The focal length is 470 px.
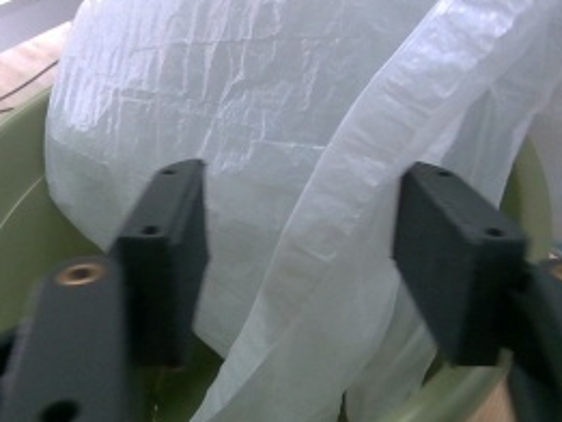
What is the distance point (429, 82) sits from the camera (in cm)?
10.8

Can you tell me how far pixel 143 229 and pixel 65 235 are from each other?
0.167 metres

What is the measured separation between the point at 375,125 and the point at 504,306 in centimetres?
4.8

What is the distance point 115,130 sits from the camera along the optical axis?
181 millimetres

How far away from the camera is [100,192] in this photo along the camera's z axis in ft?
0.640

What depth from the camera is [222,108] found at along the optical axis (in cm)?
16.4

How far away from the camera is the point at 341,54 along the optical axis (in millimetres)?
152

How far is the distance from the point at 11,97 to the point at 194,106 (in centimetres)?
206.8

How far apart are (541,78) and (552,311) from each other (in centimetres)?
9.7

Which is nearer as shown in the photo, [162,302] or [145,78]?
[162,302]

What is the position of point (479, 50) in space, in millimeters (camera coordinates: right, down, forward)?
(50, -40, 117)

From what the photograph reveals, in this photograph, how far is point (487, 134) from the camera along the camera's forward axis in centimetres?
13.0

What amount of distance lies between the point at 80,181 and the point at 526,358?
0.182m

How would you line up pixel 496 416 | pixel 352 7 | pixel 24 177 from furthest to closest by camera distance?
pixel 496 416 → pixel 24 177 → pixel 352 7

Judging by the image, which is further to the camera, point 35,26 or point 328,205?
point 35,26

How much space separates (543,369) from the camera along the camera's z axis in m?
0.066

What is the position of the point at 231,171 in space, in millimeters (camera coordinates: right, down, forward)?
(-17, -14, 159)

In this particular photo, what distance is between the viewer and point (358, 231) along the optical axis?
0.105 metres

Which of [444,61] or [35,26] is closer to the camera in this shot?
[444,61]

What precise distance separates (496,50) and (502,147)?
0.027 m

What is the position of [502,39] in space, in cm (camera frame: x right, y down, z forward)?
(5.7, -4.4, 12.1)

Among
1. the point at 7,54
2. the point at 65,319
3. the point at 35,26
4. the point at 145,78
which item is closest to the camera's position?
the point at 65,319

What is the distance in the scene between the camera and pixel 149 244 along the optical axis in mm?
77
